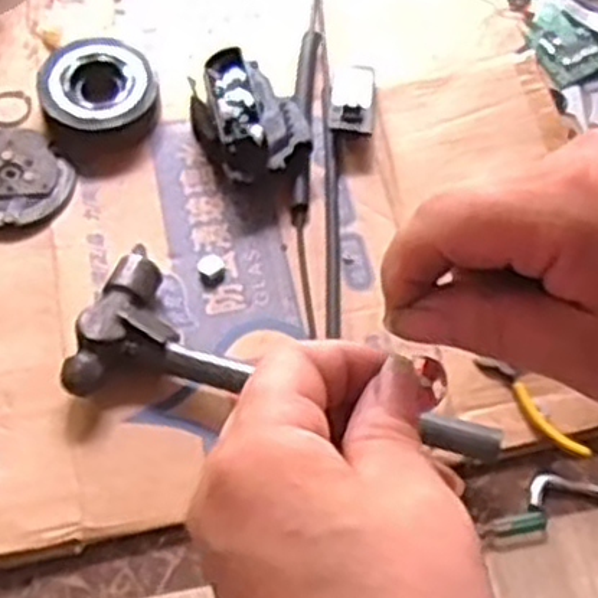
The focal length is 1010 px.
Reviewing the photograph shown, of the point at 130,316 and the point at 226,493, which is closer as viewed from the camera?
the point at 226,493

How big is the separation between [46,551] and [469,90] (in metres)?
0.539

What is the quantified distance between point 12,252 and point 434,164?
0.373 metres

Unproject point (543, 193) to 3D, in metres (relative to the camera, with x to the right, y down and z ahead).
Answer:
(0.064, -0.028, 0.263)

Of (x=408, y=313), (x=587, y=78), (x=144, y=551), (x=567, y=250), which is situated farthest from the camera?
(x=587, y=78)

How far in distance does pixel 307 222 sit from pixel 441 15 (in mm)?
273

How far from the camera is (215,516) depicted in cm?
26.5

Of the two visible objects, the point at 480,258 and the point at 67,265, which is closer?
the point at 480,258

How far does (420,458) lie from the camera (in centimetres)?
27.9

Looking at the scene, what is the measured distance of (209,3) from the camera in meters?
1.017

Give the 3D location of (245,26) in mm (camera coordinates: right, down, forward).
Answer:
(-53, -271, 1002)

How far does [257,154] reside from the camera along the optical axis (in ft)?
2.817

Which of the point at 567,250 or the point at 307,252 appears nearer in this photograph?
the point at 567,250

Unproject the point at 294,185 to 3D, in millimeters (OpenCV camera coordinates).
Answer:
(-4, -99, 878)

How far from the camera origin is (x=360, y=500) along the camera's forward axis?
0.253 meters

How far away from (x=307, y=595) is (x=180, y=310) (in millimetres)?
612

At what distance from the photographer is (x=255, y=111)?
872 millimetres

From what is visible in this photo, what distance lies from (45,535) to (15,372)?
0.447 ft

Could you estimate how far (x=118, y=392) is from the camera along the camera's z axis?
2.619ft

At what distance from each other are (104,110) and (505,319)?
2.250ft

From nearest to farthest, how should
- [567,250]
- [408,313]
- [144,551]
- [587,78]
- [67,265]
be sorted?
[567,250] → [408,313] → [144,551] → [67,265] → [587,78]

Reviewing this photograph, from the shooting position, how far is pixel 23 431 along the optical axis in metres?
0.788

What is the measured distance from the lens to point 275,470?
0.842ft
